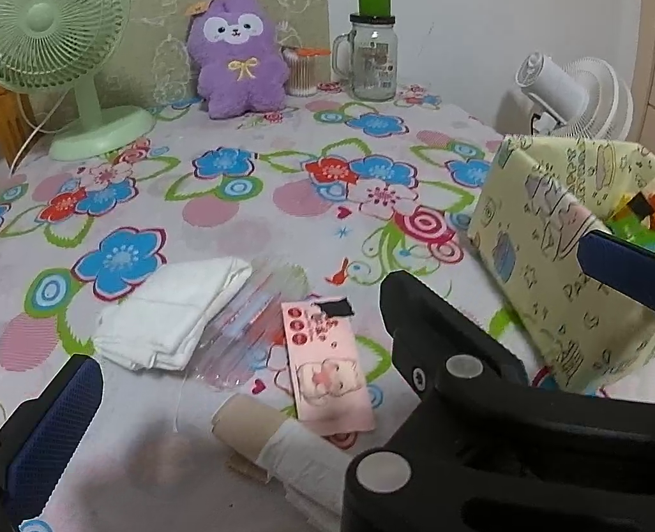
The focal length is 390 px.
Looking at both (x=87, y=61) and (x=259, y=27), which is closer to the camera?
(x=87, y=61)

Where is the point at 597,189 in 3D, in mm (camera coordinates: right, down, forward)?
(245, -62, 286)

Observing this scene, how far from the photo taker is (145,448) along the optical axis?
0.176 meters

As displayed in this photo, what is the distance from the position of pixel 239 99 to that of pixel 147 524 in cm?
52.1

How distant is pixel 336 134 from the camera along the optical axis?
1.570 feet

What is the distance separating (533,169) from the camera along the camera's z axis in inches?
8.37

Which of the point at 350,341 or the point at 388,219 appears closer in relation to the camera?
the point at 350,341

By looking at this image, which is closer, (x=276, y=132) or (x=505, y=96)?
(x=276, y=132)

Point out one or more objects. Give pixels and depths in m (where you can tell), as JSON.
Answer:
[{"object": "clear plastic packet", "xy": [253, 317]}, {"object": "folded white cloth", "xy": [173, 321], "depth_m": 0.194}]

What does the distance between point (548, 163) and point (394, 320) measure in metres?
0.234

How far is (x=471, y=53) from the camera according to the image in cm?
73.2

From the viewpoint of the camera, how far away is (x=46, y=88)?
13.92 inches

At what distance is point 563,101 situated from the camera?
66.4 centimetres

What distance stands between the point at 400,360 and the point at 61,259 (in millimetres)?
318

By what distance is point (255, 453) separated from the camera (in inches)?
6.83

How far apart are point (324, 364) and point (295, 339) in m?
0.024

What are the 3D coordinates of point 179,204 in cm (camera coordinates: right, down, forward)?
(-14.0, -5.8, 35.2)

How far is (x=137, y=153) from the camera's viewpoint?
448 mm
